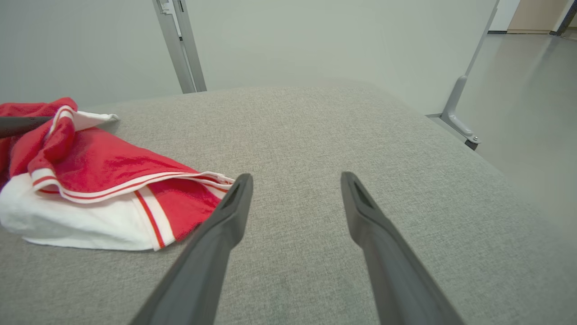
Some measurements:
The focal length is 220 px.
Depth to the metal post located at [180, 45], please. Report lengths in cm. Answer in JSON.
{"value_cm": 62.1}

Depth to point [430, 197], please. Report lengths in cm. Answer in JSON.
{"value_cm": 21.8}

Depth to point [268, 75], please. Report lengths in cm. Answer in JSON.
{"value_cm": 72.3}

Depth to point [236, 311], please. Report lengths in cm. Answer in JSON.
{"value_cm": 14.6}

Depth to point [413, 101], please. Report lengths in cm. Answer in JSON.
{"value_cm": 90.6}

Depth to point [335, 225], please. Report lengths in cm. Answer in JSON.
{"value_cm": 19.3}

